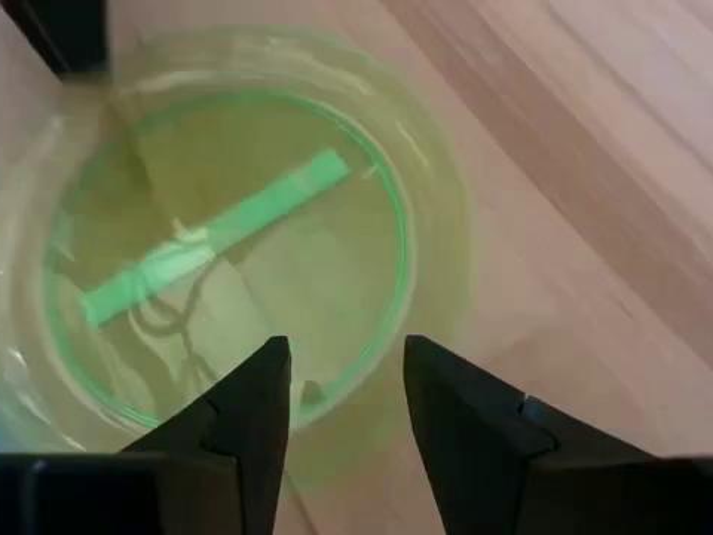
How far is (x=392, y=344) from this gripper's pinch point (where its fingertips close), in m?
0.038

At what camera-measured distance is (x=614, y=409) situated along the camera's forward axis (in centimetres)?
14.0

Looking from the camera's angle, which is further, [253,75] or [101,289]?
[253,75]

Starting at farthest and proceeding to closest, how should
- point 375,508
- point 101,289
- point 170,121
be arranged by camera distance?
point 170,121
point 101,289
point 375,508

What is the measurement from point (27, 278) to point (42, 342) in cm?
2.4

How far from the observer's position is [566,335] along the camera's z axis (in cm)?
14.7

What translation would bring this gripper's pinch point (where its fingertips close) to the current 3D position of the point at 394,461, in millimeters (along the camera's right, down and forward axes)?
(11, 35, 25)

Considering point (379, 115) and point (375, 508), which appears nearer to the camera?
point (375, 508)

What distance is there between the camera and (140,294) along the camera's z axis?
0.150 m

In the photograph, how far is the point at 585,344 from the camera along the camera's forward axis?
0.480ft

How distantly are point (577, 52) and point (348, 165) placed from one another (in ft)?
0.308

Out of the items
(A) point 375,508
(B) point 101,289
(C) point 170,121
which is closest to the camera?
(A) point 375,508

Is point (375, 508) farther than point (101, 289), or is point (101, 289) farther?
point (101, 289)

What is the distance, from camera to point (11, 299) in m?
0.150

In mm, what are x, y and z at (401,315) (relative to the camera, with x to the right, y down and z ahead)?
(13, 15, 148)

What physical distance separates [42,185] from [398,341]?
139 millimetres

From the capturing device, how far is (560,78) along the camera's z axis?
0.178 metres

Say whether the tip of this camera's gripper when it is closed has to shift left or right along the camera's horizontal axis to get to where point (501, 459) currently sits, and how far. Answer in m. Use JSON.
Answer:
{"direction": "right", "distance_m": 0.020}

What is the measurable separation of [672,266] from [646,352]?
0.095 ft

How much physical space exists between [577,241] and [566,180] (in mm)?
22

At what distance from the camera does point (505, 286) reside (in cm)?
15.2

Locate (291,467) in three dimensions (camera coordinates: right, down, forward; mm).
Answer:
(-18, 56, 134)

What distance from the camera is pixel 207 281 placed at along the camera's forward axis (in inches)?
5.98

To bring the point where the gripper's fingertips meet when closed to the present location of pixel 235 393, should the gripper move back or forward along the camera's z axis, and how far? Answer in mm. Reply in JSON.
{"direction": "back", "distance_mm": 37}

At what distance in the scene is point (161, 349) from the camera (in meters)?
0.144

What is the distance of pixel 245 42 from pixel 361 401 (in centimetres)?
14.2

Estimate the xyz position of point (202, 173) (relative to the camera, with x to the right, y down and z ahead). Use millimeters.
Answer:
(-54, -33, 165)
